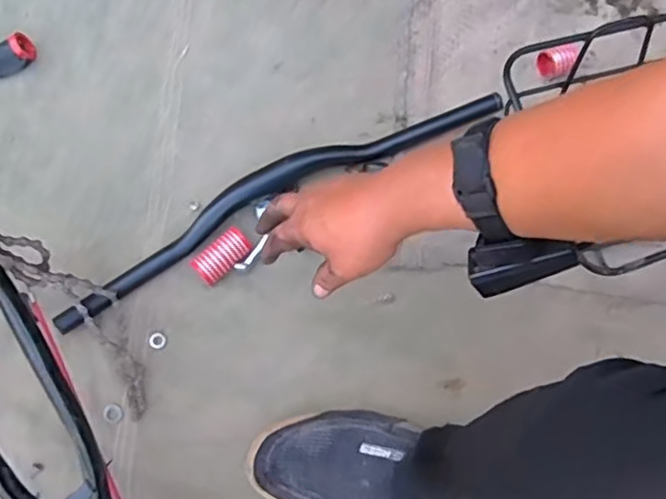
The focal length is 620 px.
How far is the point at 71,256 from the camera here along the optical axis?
657 mm

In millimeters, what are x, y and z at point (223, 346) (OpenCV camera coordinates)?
(-115, 103, 653)

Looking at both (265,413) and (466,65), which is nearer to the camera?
(265,413)

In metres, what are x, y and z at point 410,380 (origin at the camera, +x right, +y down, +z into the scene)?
(0.081, 0.138, 0.656)

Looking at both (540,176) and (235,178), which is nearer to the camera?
(540,176)

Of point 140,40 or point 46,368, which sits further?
point 140,40

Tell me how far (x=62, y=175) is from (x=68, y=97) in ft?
0.320

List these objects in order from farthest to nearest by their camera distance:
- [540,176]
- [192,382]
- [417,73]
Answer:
[417,73]
[192,382]
[540,176]

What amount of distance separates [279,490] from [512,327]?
0.299m

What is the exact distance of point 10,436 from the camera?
23.83 inches

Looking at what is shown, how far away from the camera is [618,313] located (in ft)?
2.267

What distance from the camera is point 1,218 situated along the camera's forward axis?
66.6 cm

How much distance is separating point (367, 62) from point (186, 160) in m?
0.241

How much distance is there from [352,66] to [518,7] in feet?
0.695

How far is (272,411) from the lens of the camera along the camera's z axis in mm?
647

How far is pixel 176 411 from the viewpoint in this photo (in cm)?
63.3

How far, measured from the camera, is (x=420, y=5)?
73.1 centimetres

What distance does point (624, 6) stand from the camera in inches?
30.09

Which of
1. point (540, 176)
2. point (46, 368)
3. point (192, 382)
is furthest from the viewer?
point (192, 382)

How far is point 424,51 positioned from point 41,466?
24.08 inches

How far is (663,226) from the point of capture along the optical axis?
1.069 ft

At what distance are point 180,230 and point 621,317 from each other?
0.491 m

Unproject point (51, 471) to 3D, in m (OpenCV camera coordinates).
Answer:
(-0.281, 0.222, 0.610)
